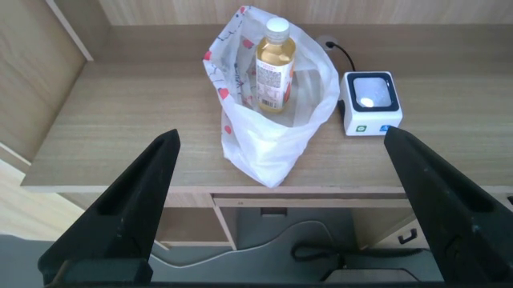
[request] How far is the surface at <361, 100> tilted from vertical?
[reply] Around 83°.
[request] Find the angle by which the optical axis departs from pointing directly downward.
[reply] Around 33°.
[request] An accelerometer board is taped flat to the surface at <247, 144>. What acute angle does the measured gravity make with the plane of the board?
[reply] Around 10°.
